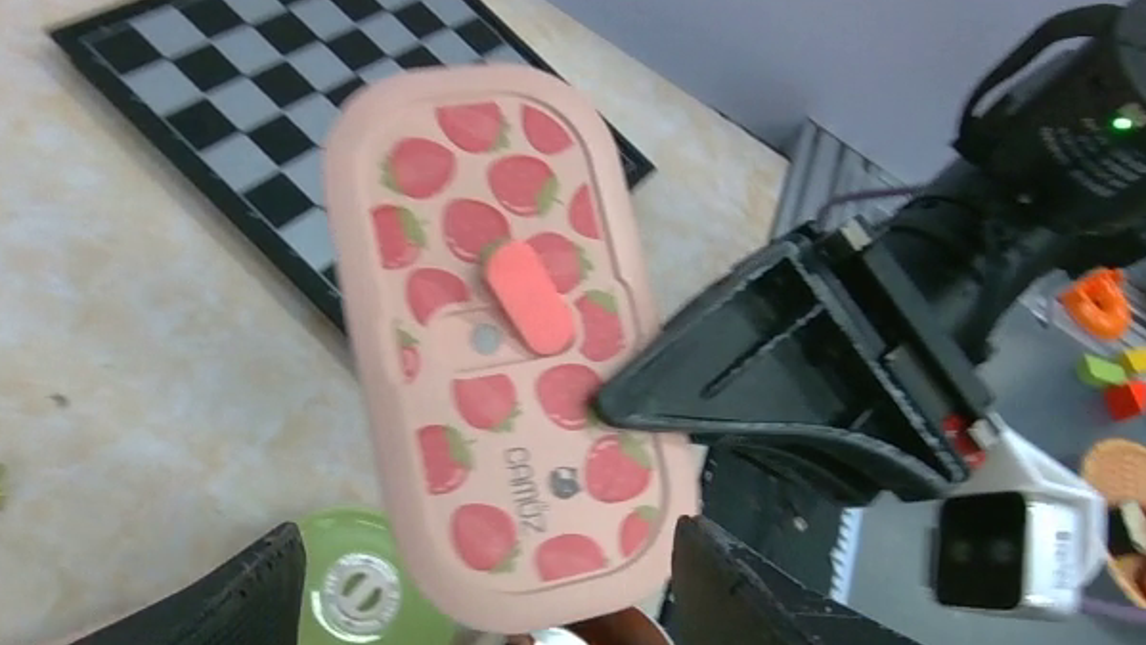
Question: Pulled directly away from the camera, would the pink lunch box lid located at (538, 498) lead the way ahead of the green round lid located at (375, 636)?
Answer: no

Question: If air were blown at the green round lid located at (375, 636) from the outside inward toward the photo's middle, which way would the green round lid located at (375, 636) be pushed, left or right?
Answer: right

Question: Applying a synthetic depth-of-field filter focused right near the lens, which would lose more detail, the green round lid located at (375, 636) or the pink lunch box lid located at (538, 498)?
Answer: the green round lid

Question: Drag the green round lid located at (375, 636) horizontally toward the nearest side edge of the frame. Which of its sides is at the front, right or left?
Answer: left

